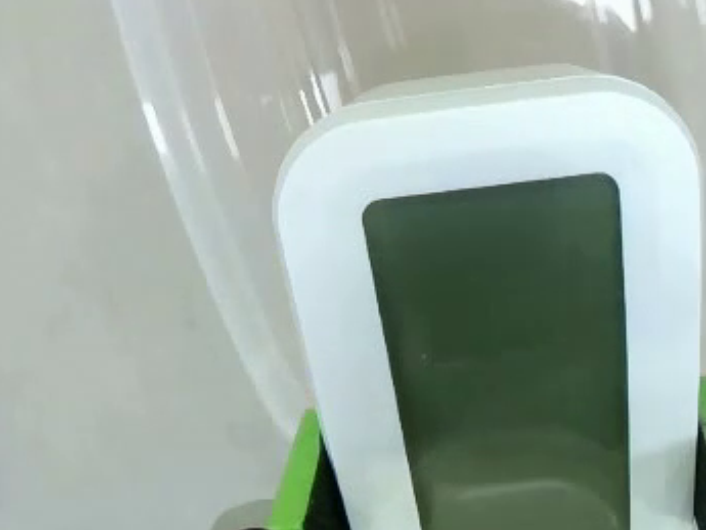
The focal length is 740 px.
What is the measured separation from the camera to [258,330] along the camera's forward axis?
291 millimetres

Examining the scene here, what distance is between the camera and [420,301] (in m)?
0.112

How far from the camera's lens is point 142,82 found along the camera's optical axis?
26.0 cm

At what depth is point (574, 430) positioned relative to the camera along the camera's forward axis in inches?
4.62

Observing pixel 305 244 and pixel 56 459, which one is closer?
pixel 305 244

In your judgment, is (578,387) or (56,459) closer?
(578,387)

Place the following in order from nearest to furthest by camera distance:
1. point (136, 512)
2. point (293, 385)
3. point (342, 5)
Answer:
1. point (293, 385)
2. point (342, 5)
3. point (136, 512)

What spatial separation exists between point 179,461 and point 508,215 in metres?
0.414

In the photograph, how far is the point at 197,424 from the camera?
454mm

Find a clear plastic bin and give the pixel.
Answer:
(183, 125)

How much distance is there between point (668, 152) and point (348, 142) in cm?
4.7

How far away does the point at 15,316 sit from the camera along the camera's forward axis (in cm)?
46.5

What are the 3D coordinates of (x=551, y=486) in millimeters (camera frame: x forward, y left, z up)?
(122, -33, -39)

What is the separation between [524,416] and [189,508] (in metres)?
0.423

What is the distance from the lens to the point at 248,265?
291 millimetres

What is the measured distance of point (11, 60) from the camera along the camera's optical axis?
39.6 centimetres

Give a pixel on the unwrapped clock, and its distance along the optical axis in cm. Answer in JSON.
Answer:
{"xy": [500, 387], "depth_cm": 11.6}

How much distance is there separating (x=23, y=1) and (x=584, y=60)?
1.013 feet

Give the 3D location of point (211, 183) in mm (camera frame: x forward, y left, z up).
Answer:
(279, 54, 30)
